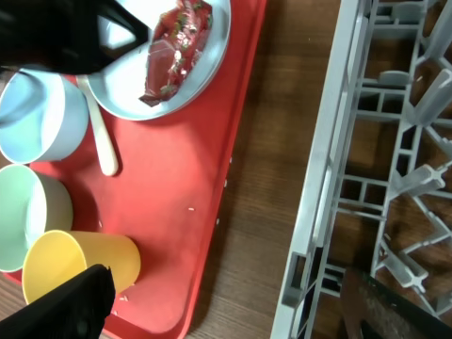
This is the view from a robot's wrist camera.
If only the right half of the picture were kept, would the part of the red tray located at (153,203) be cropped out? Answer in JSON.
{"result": "yes"}
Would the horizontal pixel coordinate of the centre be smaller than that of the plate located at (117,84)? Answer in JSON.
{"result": "no"}
